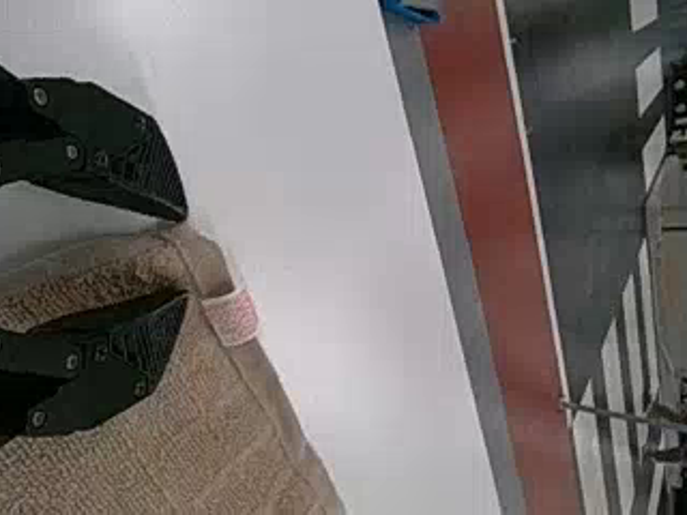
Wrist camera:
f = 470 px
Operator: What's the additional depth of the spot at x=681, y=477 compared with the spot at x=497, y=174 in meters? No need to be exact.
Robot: 4.7
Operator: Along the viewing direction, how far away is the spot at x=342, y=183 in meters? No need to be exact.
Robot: 0.3
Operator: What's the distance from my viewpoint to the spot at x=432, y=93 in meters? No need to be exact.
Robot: 1.9
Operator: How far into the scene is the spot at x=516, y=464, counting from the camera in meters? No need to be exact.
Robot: 2.6
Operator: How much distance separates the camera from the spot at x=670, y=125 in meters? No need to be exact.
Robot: 7.2
